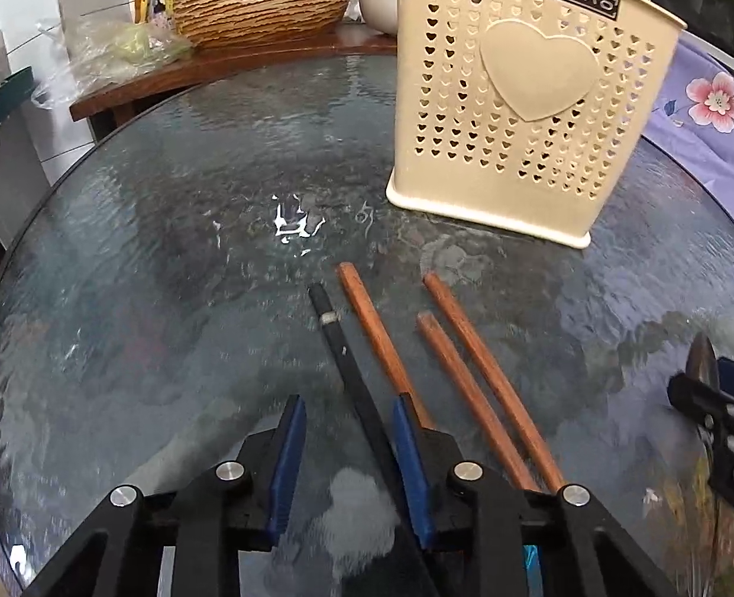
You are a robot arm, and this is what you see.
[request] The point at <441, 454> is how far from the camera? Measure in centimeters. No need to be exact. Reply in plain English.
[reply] The point at <441, 454> has a depth from the camera of 9 centimeters.
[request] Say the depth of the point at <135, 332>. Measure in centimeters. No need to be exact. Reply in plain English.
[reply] Relative to the camera, the point at <135, 332> sits at a depth of 15 centimeters.
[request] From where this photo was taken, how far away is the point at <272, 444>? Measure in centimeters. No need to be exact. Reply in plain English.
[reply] In this image, the depth of the point at <272, 444> is roughly 9 centimeters.
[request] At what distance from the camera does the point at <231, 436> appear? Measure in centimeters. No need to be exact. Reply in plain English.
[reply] The distance from the camera to the point at <231, 436> is 12 centimeters.
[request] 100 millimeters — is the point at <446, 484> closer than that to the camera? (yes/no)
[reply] Yes
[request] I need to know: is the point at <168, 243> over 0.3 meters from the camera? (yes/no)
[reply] No
